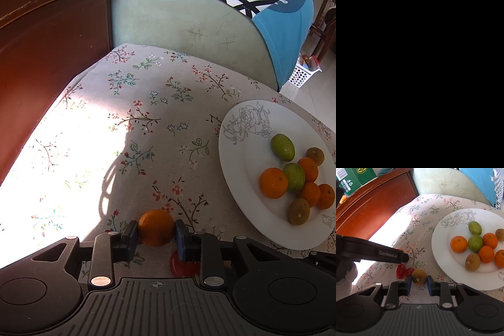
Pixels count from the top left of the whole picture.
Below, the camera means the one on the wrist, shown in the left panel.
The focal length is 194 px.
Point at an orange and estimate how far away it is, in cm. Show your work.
Pixel: (156, 227)
Edge pixels: (156, 209), (156, 247)
Span in pixels = 247 − 209 = 38 px
Actual span ≈ 3.0 cm
Depth = focal length × actual span / span in pixels = 194 × 3.0 / 38 = 15.3 cm
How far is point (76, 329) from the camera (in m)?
0.037
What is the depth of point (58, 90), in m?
0.225
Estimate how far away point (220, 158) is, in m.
0.188
